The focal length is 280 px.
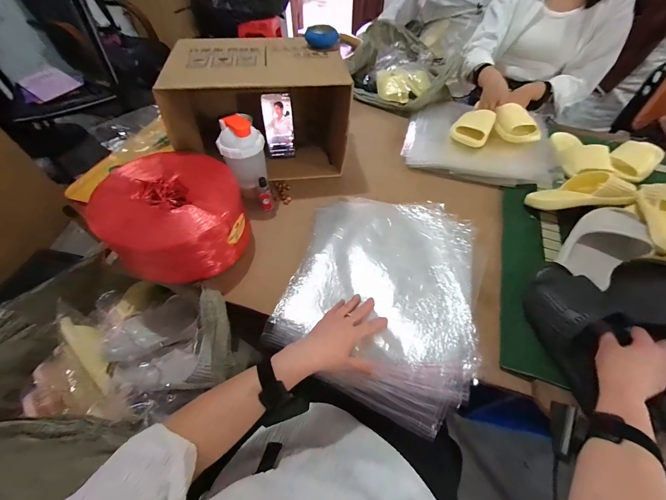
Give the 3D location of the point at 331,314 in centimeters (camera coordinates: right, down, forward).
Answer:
(-0.3, 11.4, 50.5)

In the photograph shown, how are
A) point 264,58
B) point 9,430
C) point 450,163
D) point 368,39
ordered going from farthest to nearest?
point 368,39, point 450,163, point 264,58, point 9,430

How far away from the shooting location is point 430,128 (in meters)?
0.917

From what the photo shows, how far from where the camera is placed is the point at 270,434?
19.60 inches

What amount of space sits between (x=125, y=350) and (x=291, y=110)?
656 millimetres

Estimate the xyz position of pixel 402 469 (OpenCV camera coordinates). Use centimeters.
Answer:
(11.6, 36.6, 47.1)

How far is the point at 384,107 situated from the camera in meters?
1.036

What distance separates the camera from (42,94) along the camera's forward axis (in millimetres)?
1369

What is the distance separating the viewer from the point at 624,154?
838 mm

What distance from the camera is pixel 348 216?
66.9 cm

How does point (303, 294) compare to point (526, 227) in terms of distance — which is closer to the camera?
point (303, 294)

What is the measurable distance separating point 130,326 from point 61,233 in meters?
1.328

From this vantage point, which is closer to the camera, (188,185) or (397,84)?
(188,185)

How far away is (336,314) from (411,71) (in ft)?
3.487

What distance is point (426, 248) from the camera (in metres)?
0.617

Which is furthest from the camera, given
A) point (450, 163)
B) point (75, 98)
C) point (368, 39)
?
point (75, 98)

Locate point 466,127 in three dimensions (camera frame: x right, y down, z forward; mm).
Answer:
(405, -373, 861)

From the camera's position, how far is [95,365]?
1.743ft

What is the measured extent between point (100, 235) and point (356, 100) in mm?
898

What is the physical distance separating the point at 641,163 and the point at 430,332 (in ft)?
2.897

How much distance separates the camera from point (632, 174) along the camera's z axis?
2.651 feet

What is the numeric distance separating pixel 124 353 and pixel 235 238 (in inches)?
11.66

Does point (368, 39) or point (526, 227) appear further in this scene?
point (368, 39)
